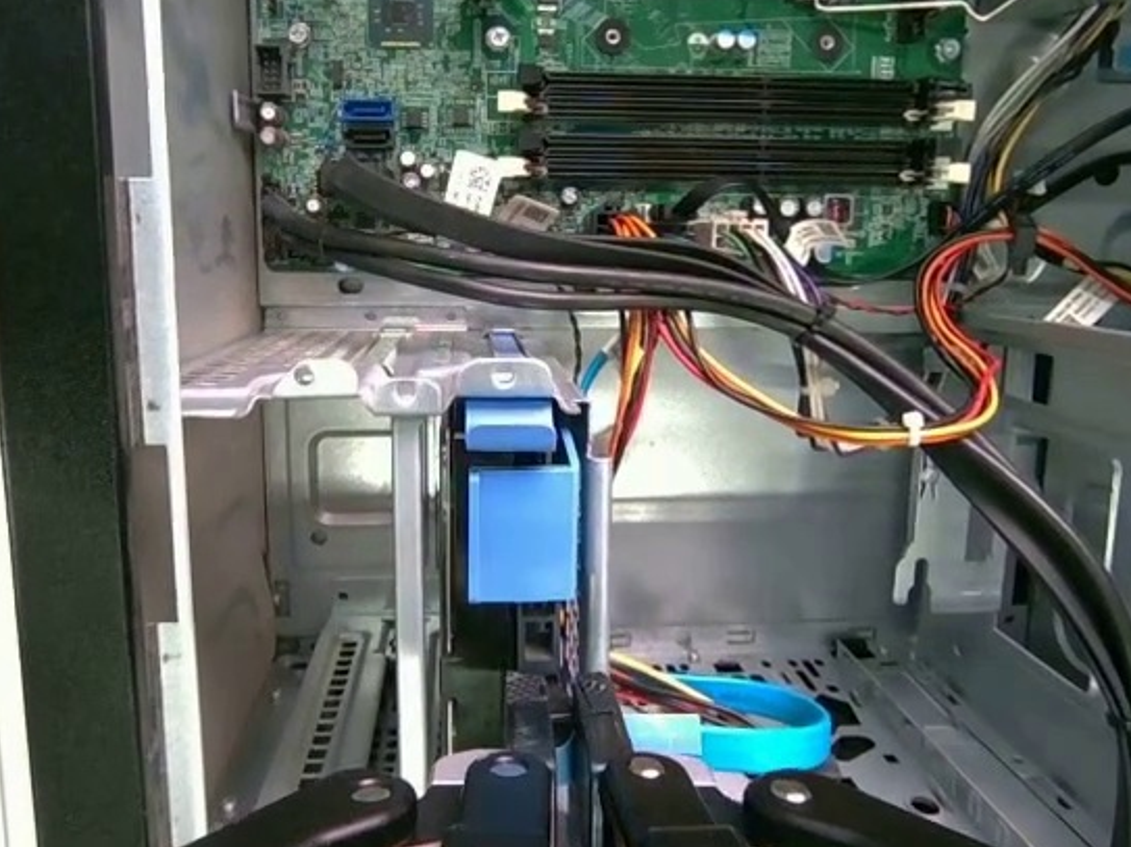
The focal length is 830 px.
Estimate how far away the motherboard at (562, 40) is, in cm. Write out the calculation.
Real size ≈ 24.2 cm
Endpoints: (252, 9), (959, 80)
Apparent size = √((959 − 252)² + (80 − 9)²) = 711 px
Depth = focal length × real size / apparent size = 830 × 24.2 / 711 = 28.3 cm
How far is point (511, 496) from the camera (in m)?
0.155
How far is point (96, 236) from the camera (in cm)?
12.8
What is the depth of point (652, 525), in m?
0.323
